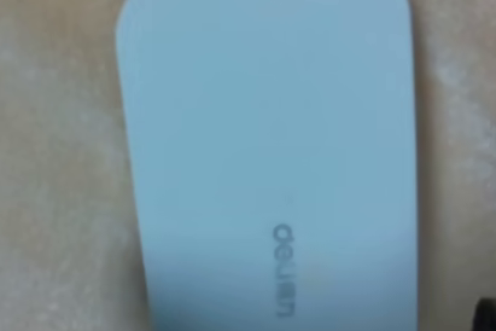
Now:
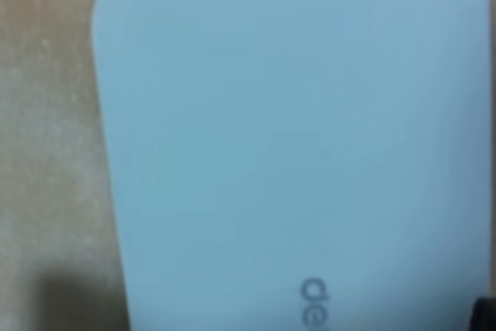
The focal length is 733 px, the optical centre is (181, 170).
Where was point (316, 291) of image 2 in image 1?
[285, 234]
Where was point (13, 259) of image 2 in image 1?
[47, 221]
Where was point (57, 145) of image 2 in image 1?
[83, 130]
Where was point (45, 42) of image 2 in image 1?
[75, 49]
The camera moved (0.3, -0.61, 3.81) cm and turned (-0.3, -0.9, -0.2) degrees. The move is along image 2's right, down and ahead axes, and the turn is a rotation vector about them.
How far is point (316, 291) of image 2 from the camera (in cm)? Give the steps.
In image 1: (285, 234)
Lens distortion: small
With the camera's turn undone = (285, 234) rotated by (0.3, 0.9, 0.2) degrees = (297, 231)
Shift in y = 231 - 291 = -60 px
Pixels from centre = 231 - 170 = 61 px
Depth = (focal length * move down - pixels from centre * move ahead) / shift = (733 * (-0.61) - 61 * 3.81) / (-60) = (-447.13 - 232.41) / (-60) = -679.54 / (-60) = 11.3 cm
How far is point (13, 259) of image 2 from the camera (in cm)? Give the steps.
In image 1: (47, 221)
Lens distortion: small
With the camera's turn undone = (47, 221) rotated by (0.3, 0.9, 0.2) degrees = (59, 217)
Shift in x = 59 - 13 = 46 px
Pixels from centre = 59 - 181 = -122 px
Depth = (focal length * move right - pixels from centre * move ahead) / shift = (733 * 0.3 - (-122) * 3.81) / 46 = (219.9 - (-464.82)) / 46 = 684.72 / 46 = 14.9 cm
